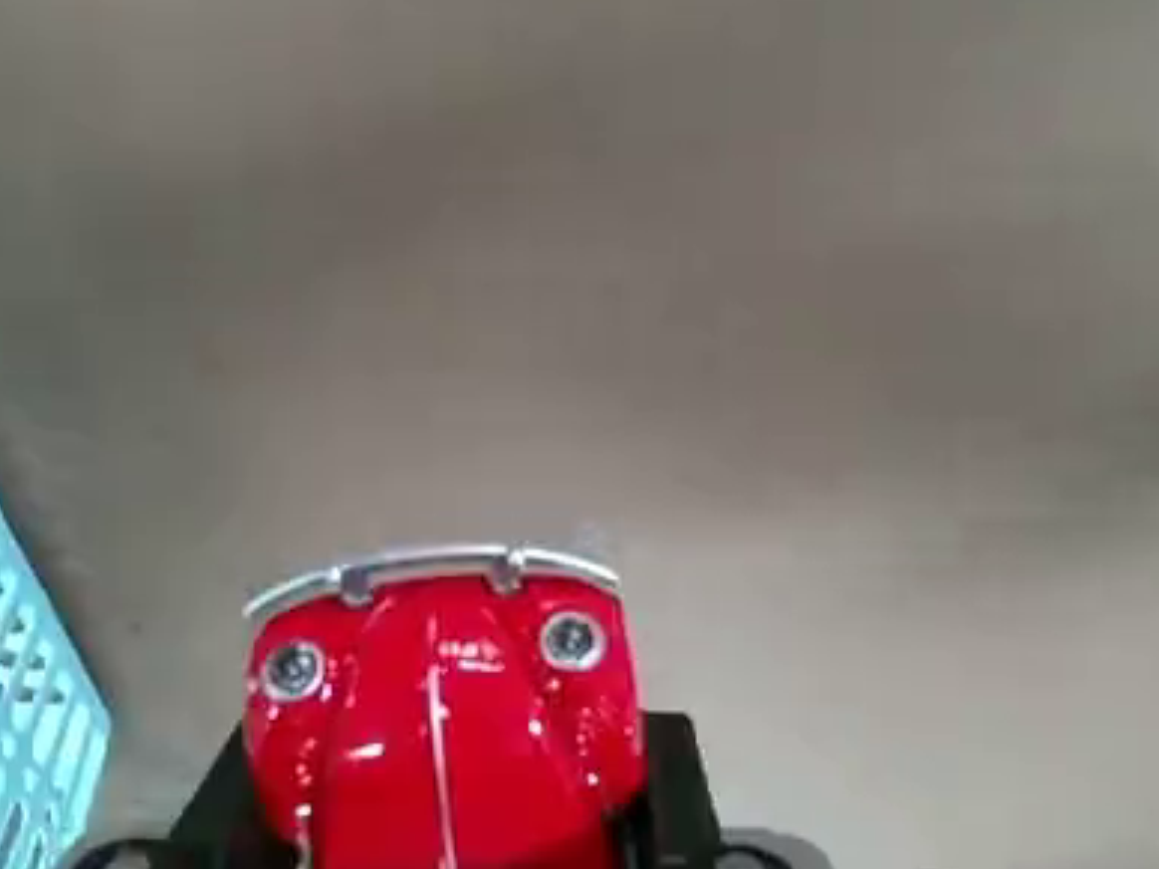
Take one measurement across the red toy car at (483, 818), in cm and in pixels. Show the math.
Physical size ≈ 3.8 cm
Opposite edges: (267, 818), (616, 818)
Size in the image = 616 − 267 = 349 px
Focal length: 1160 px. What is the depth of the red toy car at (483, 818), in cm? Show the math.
Depth = focal length × physical size / size in the image = 1160 × 3.8 / 349 = 12.6 cm
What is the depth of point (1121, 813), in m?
0.589
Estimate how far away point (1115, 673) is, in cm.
54.7
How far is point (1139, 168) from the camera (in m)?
0.436
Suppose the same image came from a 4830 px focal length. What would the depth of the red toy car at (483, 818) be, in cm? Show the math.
Depth = focal length × physical size / size in the image = 4830 × 3.8 / 349 = 52.6 cm
